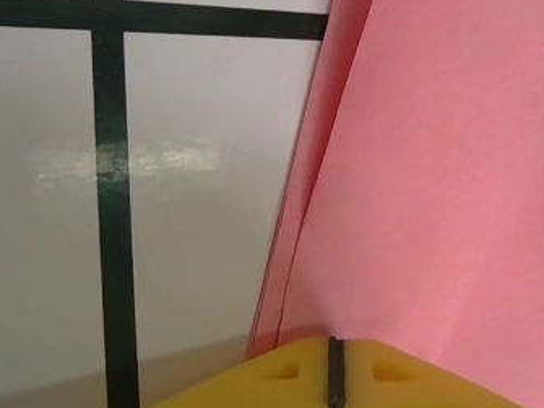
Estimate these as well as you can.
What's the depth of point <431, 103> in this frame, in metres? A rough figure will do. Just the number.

0.10

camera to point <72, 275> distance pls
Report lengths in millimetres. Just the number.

80

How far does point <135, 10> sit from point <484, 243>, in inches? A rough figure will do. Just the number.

3

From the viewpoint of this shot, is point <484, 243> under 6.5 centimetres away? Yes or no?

No.

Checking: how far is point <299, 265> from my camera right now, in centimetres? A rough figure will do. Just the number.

9

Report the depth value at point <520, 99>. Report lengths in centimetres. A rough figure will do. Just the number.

11

